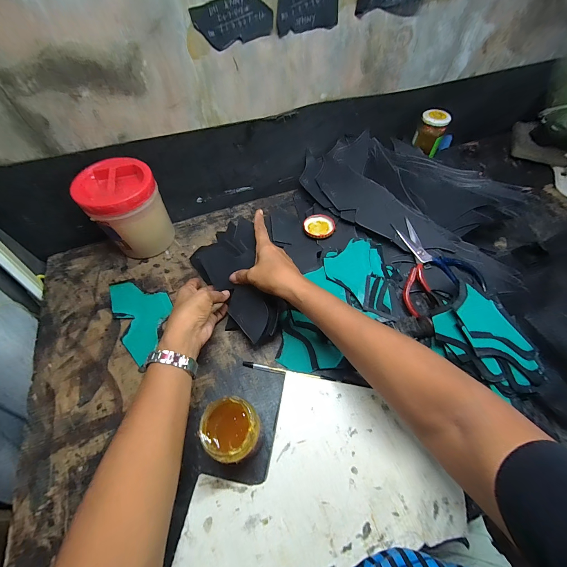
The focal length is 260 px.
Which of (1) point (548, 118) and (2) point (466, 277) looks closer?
(2) point (466, 277)

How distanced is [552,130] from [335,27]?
702mm

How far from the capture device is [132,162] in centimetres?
45.6

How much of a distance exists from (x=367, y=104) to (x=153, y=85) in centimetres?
41.2

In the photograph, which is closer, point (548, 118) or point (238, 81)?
point (238, 81)

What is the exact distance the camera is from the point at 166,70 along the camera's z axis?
1.364ft

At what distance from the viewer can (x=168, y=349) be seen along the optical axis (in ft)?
1.006

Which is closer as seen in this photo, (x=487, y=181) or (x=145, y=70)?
(x=145, y=70)

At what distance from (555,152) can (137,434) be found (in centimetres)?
101.8

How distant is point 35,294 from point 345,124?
0.703 m

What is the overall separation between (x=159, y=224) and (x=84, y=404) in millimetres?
309

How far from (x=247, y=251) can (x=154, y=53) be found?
32.8cm

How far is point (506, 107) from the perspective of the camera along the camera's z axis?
2.084 ft

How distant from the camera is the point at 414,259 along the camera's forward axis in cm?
46.5

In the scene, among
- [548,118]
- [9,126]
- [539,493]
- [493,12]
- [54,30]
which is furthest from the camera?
[548,118]

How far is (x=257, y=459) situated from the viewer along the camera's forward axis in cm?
33.3

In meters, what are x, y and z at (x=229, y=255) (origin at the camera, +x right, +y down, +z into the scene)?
(-0.087, -0.045, 0.424)

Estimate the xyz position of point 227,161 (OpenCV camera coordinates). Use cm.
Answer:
(-11.9, -25.9, 56.0)

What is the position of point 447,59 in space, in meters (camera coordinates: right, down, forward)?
(0.344, -0.469, 0.550)

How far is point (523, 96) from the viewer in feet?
2.030

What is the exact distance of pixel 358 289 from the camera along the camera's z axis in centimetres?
43.0

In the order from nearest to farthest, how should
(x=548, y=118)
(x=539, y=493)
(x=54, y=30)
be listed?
(x=539, y=493), (x=54, y=30), (x=548, y=118)

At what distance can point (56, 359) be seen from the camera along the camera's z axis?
40.8 cm
